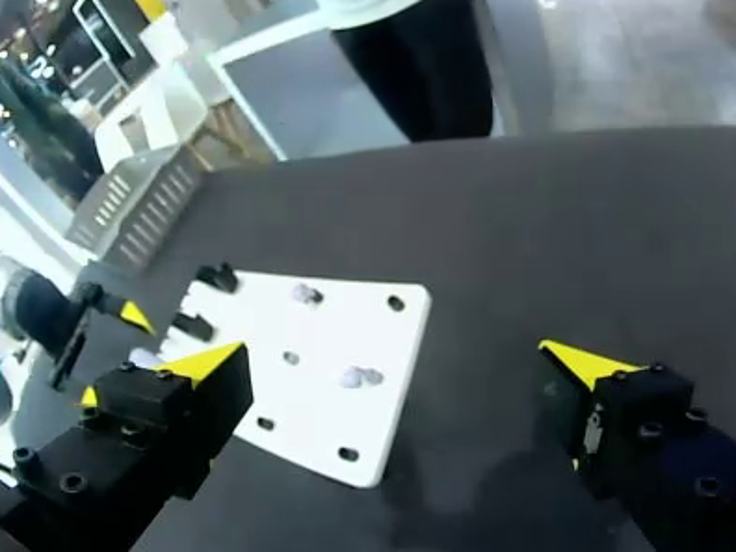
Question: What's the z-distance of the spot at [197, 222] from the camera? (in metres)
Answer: 0.545 metres.

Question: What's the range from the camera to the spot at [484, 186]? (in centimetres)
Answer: 33.9 centimetres.

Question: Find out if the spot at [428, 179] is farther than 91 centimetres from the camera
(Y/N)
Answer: N.

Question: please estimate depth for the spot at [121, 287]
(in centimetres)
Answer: 55.6 centimetres.

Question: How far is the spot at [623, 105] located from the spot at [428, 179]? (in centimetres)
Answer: 130.9 centimetres.

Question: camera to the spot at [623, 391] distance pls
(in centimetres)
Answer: 7.1 centimetres.

